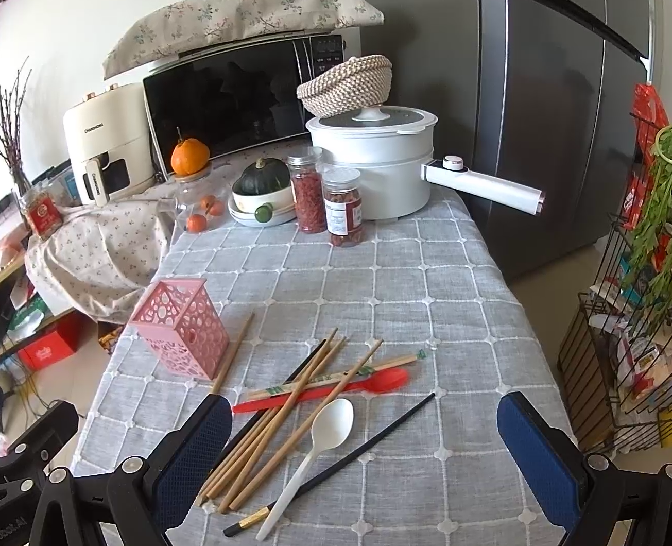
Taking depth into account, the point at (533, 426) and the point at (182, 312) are 12.2 in apart.
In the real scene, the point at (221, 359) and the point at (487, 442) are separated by 12.4 in, point to point.
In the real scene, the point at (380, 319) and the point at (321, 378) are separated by 4.4 in, point to point.
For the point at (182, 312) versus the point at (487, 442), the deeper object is the point at (182, 312).
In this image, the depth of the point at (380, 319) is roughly 15.3 in.
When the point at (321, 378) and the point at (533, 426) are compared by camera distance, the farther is the point at (321, 378).
